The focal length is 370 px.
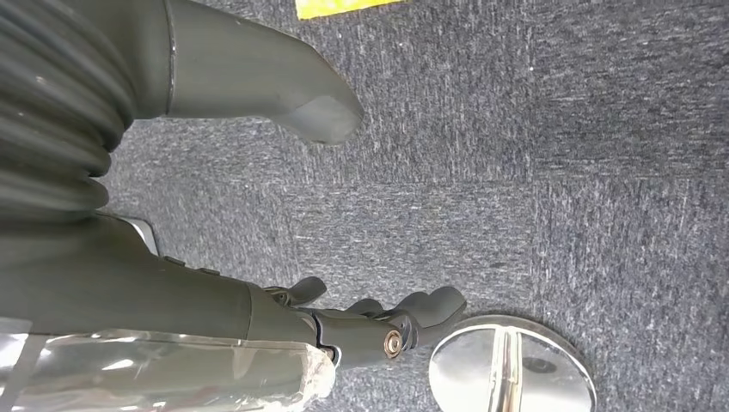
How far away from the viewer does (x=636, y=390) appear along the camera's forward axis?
2.148 feet

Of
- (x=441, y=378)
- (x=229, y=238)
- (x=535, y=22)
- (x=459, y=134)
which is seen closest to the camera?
(x=535, y=22)

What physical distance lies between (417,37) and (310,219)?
41.6cm

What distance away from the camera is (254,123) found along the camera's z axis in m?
0.775

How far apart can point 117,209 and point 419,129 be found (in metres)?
0.915

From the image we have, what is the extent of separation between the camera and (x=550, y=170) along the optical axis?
1.921 feet

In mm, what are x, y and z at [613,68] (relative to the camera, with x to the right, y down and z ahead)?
(348, -199, 509)

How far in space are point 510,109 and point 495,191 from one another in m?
0.137

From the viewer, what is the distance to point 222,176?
33.83 inches

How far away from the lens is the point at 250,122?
77.7 cm

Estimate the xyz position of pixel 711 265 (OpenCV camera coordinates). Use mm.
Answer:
(518, 82, 546)

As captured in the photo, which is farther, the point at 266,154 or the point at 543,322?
the point at 266,154

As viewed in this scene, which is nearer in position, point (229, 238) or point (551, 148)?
point (551, 148)

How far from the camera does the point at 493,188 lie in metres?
0.629

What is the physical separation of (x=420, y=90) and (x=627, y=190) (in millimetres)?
354

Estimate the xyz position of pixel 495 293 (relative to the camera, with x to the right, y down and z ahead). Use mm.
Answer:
(249, 157, 696)

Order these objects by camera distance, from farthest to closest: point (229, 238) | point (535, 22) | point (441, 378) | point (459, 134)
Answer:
point (229, 238), point (441, 378), point (459, 134), point (535, 22)

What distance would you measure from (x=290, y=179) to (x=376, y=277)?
27.8 cm

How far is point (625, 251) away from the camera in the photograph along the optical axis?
0.583 m

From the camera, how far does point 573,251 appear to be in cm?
61.3

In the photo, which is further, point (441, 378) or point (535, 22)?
point (441, 378)

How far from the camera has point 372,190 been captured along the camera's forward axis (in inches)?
28.37

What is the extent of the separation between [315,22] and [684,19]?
0.534 meters
